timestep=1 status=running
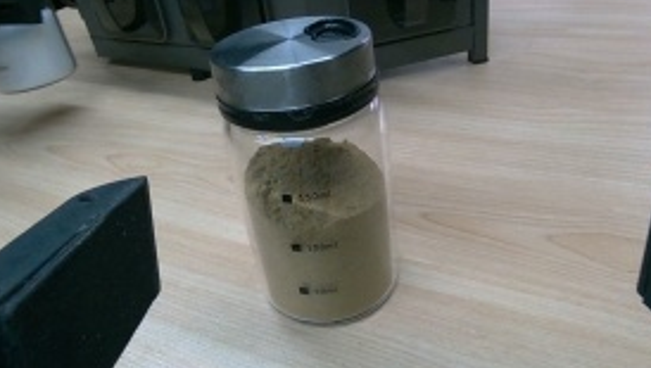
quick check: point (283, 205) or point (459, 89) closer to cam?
Point (283, 205), I think.

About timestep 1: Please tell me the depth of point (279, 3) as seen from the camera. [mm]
Roughly 346 millimeters from the viewpoint.

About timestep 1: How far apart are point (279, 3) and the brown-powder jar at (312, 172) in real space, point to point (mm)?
About 216 millimeters apart.

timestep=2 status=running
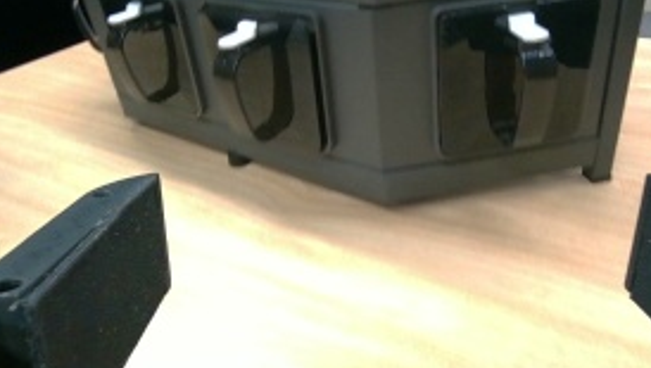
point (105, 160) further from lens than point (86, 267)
yes

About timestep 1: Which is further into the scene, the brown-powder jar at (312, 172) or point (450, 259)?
Point (450, 259) is further.

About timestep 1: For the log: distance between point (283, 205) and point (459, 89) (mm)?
They're about 233 millimeters apart.

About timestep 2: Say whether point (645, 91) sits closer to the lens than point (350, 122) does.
no

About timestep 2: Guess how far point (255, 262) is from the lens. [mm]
Maybe 275 millimeters.

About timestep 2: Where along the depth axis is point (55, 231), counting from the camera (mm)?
Close to 76 millimeters.

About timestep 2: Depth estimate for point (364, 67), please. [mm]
Its depth is about 240 millimeters.

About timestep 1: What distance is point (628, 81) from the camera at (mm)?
Point (628, 81) sits about 339 millimeters away.

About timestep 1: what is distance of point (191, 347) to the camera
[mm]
Point (191, 347) sits about 204 millimeters away.

